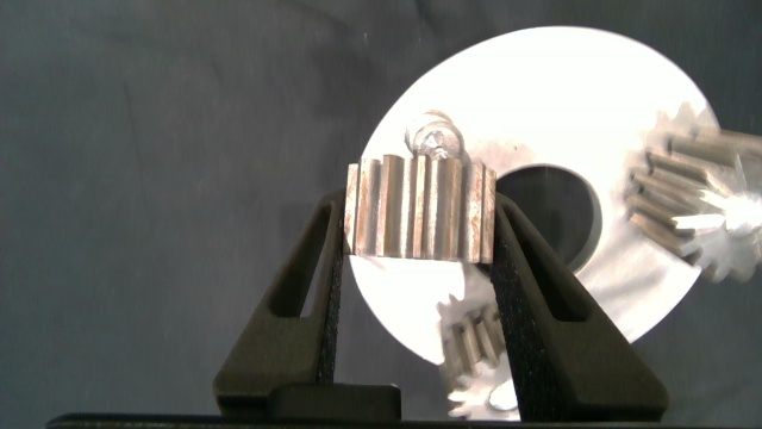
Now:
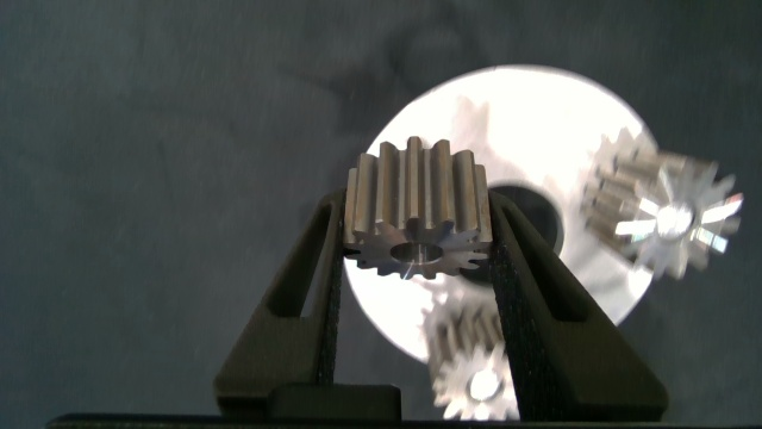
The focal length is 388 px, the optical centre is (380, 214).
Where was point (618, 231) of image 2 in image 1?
[678, 225]
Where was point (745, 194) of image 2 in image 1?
out of view
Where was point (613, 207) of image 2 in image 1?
[671, 196]
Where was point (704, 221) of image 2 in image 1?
out of view
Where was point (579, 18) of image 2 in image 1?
out of view
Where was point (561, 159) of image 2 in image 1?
[607, 137]
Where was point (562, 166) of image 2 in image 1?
[608, 146]
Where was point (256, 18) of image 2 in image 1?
out of view
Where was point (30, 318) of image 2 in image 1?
out of view
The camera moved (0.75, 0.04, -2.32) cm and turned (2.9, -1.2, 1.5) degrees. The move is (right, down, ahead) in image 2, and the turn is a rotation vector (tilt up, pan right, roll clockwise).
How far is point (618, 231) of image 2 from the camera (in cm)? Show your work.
Match in image 1: (678, 225)
Lens distortion: small
Corrected for the turn = (678, 225) rotated by (-2.9, 1.2, -1.5) degrees = (692, 237)
Parallax in x = 692 - 618 = 74 px
Pixels from centre = 692 - 380 = 312 px
Depth = (focal length * move right - pixels from centre * move ahead) / parallax = (388 * 0.75 - 312 * (-2.32)) / 74 = (291 - (-723.84)) / 74 = 1014.84 / 74 = 13.7 cm
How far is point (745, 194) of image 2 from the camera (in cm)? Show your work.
Match in image 1: out of view, so can't triangulate
Estimated depth ≈ 16.4 cm
